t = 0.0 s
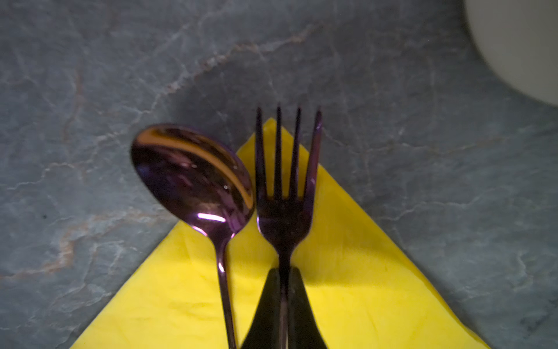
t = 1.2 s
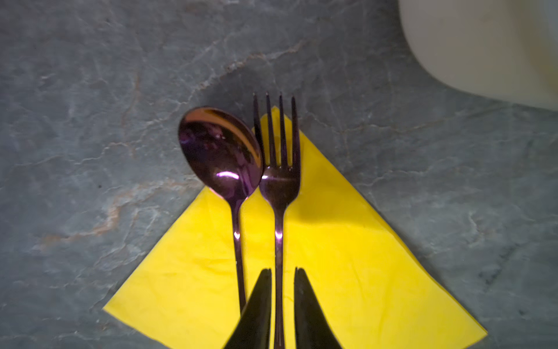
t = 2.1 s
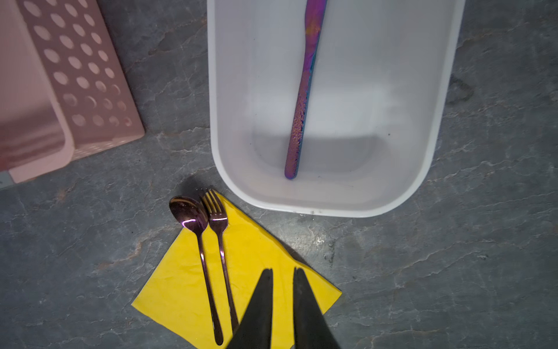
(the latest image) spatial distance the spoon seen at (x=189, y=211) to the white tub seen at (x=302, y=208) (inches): 5.3
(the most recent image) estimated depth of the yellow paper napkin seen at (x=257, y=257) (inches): 9.4
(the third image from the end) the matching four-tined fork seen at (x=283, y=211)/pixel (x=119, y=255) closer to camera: matching four-tined fork seen at (x=283, y=211)
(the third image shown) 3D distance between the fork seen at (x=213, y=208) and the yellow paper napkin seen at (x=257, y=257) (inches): 3.0
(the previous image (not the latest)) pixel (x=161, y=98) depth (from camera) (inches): 4.1
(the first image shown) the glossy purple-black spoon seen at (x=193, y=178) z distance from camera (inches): 2.3
